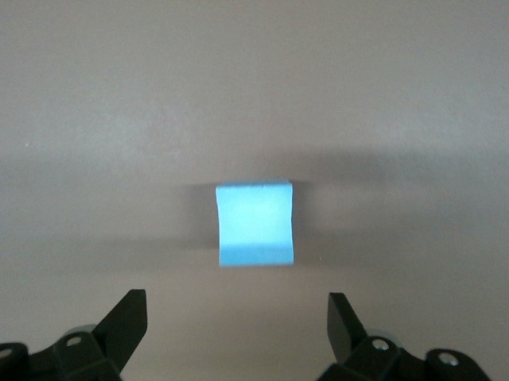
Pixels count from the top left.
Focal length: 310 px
Q1. check: width of the blue block at (253, 209) < 9 centimeters? Reply YES or NO.
A1. YES.

Q2. Estimate how far from the lens the blue block at (253, 209) is. (in cm) No need to be exact.
A2. 23

